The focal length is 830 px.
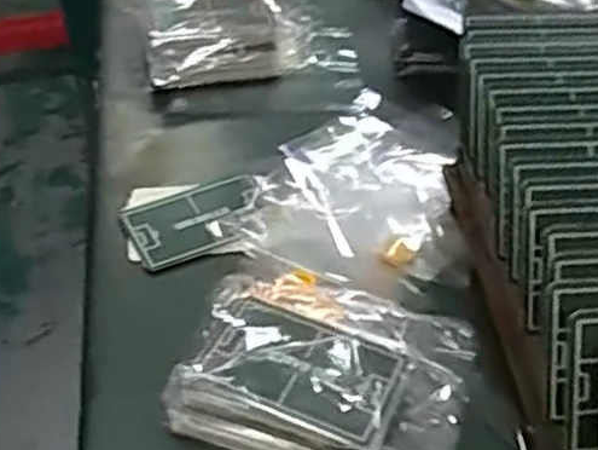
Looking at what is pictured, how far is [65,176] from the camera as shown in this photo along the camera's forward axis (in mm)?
1688

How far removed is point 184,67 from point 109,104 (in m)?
0.06

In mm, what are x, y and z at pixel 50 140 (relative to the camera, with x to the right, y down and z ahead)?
(-539, -182, 1800)

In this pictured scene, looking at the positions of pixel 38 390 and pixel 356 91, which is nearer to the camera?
pixel 356 91

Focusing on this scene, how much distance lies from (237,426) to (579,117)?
202 millimetres

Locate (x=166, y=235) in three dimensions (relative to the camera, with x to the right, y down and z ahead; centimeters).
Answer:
(-7.5, 0.6, 47.2)

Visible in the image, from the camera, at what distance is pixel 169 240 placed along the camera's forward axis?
1.537 ft

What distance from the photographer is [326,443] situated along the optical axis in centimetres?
34.9

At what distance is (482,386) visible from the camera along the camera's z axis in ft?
1.26

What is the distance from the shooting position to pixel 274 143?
1.722 ft

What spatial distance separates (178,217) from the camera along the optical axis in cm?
48.3

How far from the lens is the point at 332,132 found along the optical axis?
0.53m

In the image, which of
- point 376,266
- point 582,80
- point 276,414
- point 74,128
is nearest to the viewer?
point 276,414

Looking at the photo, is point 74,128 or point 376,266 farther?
point 74,128

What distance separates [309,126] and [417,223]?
0.373 ft

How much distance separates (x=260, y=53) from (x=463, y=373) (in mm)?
284

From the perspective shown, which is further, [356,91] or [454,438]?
[356,91]

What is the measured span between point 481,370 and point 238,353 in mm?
115

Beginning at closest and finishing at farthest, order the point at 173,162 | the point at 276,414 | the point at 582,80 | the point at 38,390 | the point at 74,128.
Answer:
1. the point at 276,414
2. the point at 582,80
3. the point at 173,162
4. the point at 38,390
5. the point at 74,128

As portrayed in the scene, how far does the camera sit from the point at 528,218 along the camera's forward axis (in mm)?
326

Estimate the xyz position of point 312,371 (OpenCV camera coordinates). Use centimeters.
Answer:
(0.6, 6.4, 36.4)

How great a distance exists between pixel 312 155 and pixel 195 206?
0.08m

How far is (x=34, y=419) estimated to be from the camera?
4.002 ft
